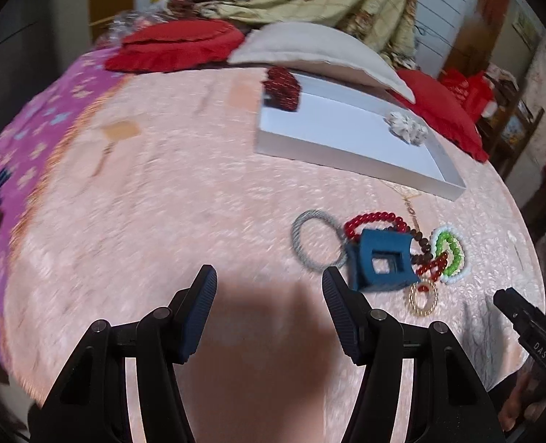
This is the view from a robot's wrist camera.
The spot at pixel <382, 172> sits 25.1 cm from the camera.
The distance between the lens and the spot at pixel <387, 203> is 24.1 cm.
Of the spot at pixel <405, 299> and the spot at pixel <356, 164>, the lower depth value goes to the spot at pixel <405, 299>.
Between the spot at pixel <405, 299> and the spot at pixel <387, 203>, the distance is 11.5 cm.
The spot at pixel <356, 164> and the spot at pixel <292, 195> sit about 9.5 cm from each other.
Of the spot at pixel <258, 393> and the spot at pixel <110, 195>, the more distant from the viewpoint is the spot at pixel <110, 195>.
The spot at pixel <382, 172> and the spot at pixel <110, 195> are 30.9 cm apart.
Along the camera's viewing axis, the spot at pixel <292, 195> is 21.8 cm out.
